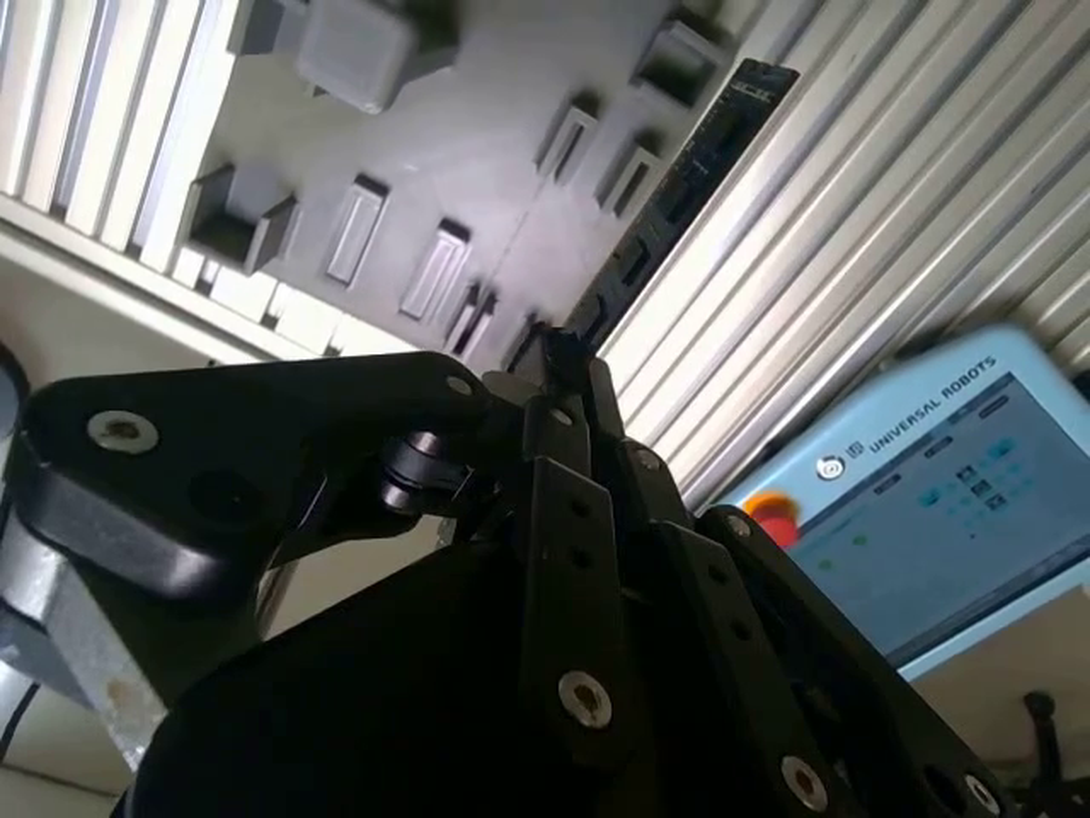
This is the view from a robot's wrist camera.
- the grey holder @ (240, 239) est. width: 5.0 cm.
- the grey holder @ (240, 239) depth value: 34.2 cm.
